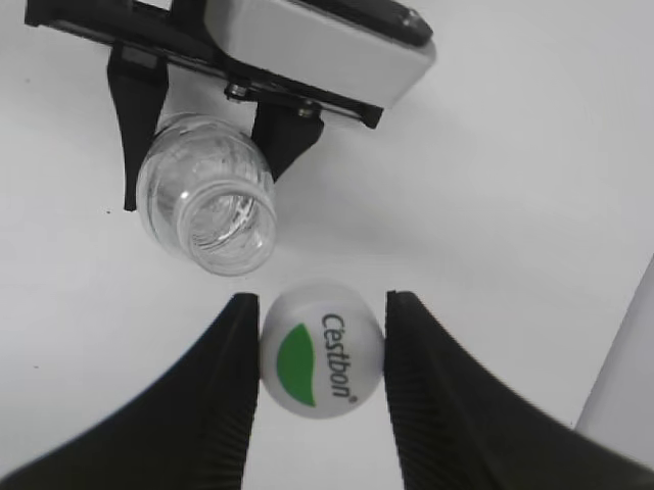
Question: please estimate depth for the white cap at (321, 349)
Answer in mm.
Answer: approx. 117 mm

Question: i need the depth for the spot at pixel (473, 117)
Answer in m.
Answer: approx. 0.353 m

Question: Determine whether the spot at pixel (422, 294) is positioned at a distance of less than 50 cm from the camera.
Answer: yep

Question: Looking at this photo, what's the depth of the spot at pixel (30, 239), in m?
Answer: approx. 0.296 m

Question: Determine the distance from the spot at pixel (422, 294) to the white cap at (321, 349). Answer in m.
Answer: approx. 0.258 m

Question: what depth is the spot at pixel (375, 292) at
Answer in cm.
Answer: approx. 35.5 cm

